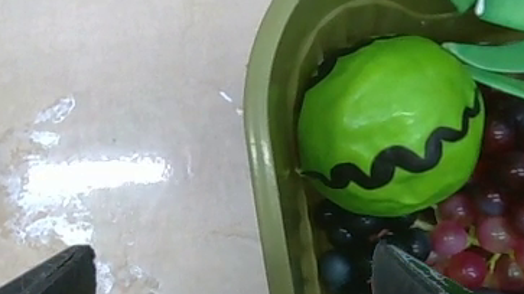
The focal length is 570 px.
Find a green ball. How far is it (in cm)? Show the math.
Pixel: (393, 121)
Opposite edges: (299, 126), (482, 126)
Span in pixels = 482 - 299 = 183 px
Actual span ~ 7.5 cm
Distance from the camera = focal length * actual span / span in pixels = 570 * 7.5 / 183 = 23.4 cm
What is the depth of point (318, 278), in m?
0.295
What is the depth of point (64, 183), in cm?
38.6
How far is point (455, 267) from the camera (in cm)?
28.6
